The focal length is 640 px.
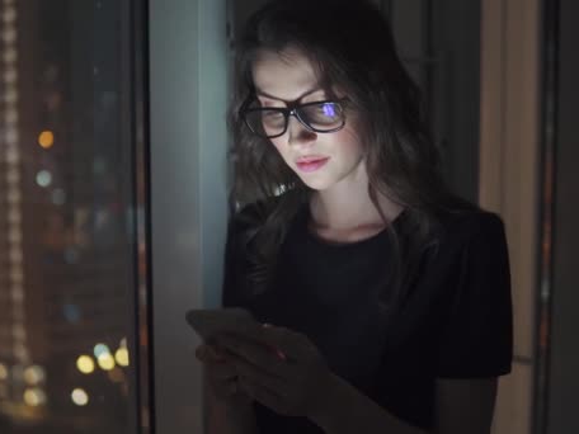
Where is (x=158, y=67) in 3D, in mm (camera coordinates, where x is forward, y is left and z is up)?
(930, 191, 217)

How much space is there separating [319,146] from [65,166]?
0.40 meters

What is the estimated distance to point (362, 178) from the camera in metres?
0.94

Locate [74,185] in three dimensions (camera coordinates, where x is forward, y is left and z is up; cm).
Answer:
(98, 33, 5)

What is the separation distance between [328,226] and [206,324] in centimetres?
28

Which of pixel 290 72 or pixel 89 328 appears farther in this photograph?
pixel 89 328

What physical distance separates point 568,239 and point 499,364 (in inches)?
14.4

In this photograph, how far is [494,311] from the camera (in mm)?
877

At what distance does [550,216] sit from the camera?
112cm

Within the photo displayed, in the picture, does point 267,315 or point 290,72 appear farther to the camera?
point 267,315

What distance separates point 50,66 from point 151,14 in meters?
0.18

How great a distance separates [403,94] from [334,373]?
41cm

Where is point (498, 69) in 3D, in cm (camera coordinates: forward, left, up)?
(110, -36, 26)

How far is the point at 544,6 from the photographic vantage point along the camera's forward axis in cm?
109

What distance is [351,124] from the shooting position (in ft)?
2.84

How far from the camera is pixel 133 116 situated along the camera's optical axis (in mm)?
957

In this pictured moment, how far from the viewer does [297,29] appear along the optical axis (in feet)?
2.81

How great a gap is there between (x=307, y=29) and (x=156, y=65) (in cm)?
23

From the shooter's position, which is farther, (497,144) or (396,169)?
(497,144)

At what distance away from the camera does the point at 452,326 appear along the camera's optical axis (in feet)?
2.90

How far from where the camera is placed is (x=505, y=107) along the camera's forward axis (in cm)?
111
